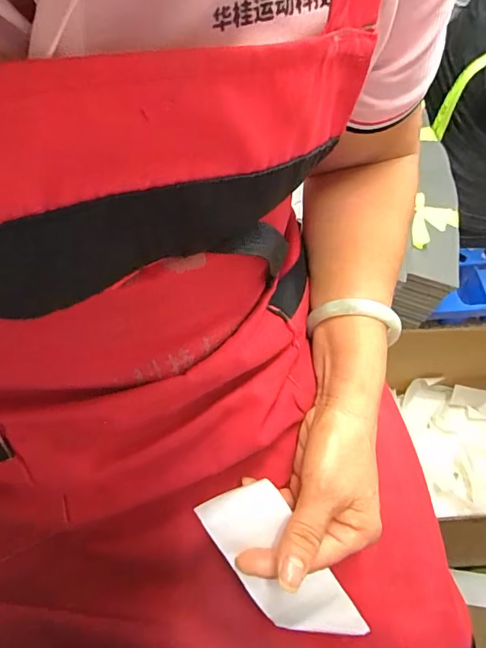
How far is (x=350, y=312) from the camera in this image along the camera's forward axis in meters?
0.314

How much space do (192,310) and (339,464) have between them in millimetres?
129

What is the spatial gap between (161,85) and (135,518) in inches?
10.96

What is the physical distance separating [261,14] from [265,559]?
0.932 feet

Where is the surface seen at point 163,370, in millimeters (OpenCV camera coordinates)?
(-47, 28, 249)

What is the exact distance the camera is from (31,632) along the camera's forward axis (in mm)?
317

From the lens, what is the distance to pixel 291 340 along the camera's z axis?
0.317m

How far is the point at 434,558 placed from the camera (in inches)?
13.11

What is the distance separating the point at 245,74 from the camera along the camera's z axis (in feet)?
0.534

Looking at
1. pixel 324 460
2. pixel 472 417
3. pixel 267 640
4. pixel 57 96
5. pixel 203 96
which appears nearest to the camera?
pixel 57 96

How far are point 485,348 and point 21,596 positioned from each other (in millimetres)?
910

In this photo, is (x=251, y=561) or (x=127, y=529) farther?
(x=127, y=529)

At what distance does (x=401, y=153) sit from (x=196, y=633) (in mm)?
424

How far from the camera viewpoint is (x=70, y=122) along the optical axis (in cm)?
14.3

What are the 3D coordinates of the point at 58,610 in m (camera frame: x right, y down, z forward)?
(-0.148, 0.231, 0.327)

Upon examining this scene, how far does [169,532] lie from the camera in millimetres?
321

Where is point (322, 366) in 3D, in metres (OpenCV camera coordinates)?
(0.059, 0.033, 0.324)

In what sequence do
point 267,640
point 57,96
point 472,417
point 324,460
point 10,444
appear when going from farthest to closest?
point 472,417
point 267,640
point 324,460
point 10,444
point 57,96

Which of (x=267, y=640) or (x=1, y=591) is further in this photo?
(x=267, y=640)

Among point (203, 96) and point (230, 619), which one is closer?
point (203, 96)

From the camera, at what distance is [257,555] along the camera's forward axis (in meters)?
0.265

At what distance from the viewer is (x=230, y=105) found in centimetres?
16.8

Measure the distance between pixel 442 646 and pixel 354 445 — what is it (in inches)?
7.02
